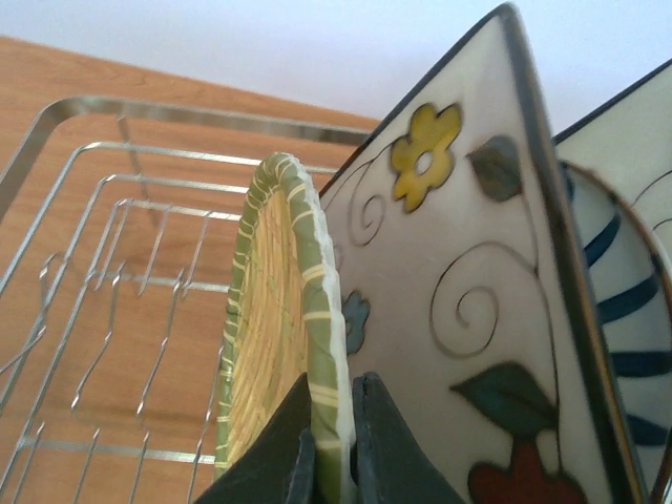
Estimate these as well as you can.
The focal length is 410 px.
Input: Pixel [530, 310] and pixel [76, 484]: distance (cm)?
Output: Around 28.1 centimetres.
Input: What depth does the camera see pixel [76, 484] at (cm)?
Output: Close to 24.7 centimetres.
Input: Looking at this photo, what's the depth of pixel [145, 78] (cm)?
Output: Roughly 41.6 centimetres.
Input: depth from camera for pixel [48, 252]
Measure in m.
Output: It's 0.315 metres away.
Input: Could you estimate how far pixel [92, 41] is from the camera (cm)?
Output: It's 41.1 centimetres away.
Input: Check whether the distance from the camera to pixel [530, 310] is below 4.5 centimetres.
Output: no
